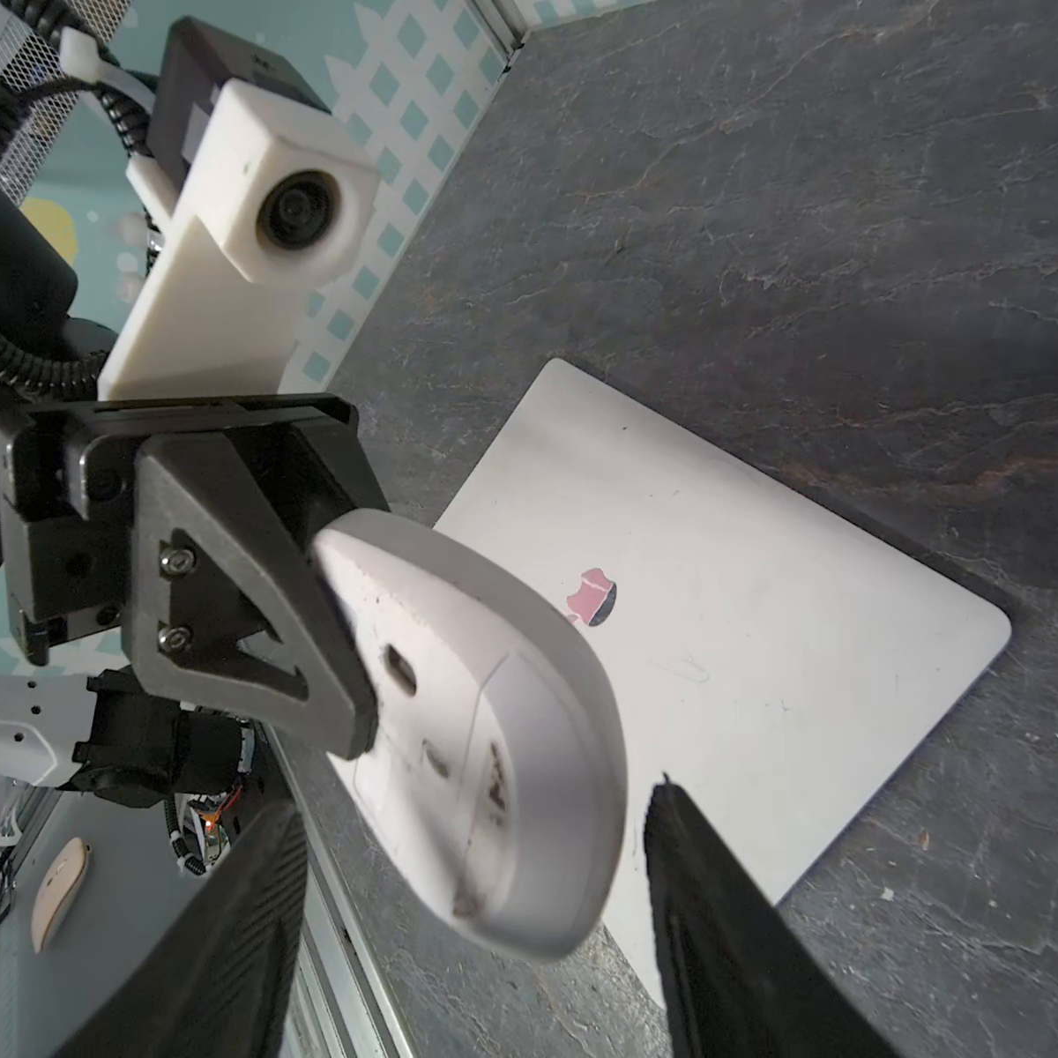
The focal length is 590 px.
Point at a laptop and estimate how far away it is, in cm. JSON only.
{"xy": [785, 644], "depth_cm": 28.5}
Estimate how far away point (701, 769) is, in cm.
29.2
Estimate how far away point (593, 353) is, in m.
0.439
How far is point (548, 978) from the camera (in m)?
0.306
